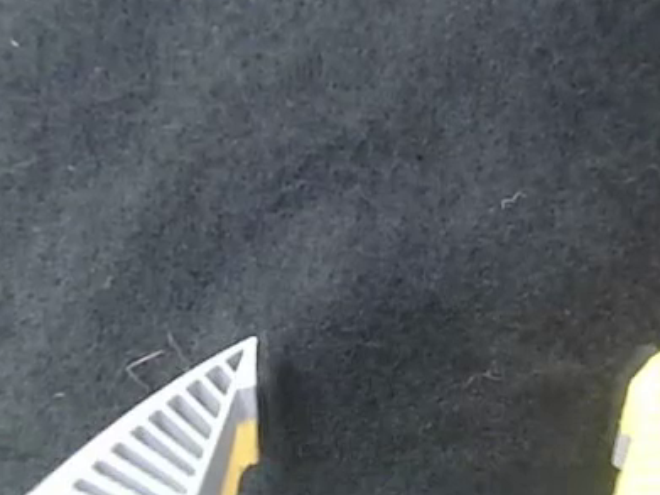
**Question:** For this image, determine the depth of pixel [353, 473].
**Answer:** 129 millimeters.

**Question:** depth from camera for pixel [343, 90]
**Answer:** 122 millimeters.

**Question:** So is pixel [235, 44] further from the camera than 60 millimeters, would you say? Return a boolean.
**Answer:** True

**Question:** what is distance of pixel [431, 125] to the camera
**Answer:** 123 millimeters.

